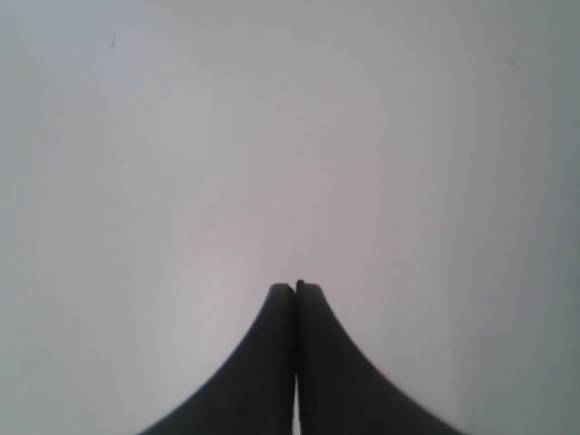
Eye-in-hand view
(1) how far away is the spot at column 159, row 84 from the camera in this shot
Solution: 43.2 centimetres
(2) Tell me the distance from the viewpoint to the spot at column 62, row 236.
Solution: 38.4 centimetres
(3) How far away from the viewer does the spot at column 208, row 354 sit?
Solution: 32.7 centimetres
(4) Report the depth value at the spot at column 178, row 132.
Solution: 40.7 centimetres
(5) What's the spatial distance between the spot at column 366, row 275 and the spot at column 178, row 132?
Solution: 21.1 centimetres
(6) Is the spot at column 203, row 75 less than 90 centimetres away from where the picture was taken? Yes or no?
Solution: Yes
